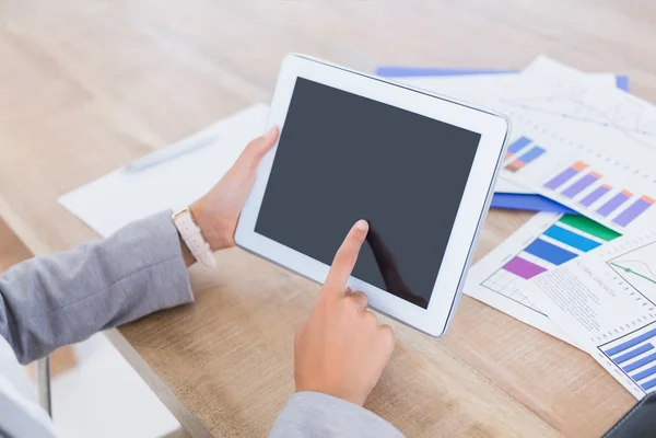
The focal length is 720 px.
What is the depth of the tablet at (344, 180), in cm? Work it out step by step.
Edges: (261, 162), (480, 227)
Physical size parallel to the image plane ≈ 21.9 cm
Apparent size = √((480 - 261)² + (227 - 162)²) = 228 px
Depth = focal length · physical size / apparent size = 720 · 21.9 / 228 = 69.2 cm
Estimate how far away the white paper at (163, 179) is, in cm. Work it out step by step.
Edges: (62, 207), (268, 110)
Physical size parallel to the image plane ≈ 29.2 cm
Apparent size = √((268 - 62)² + (207 - 110)²) = 228 px
Depth = focal length · physical size / apparent size = 720 · 29.2 / 228 = 92.2 cm
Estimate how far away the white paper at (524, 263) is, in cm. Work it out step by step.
Edges: (463, 290), (583, 346)
Physical size parallel to the image plane ≈ 14.0 cm
Apparent size = √((583 - 463)² + (346 - 290)²) = 132 px
Depth = focal length · physical size / apparent size = 720 · 14.0 / 132 = 76.4 cm
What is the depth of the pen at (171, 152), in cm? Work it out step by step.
Edges: (125, 171), (217, 134)
Physical size parallel to the image plane ≈ 13.4 cm
Apparent size = √((217 - 125)² + (171 - 134)²) = 99 px
Depth = focal length · physical size / apparent size = 720 · 13.4 / 99 = 97.5 cm
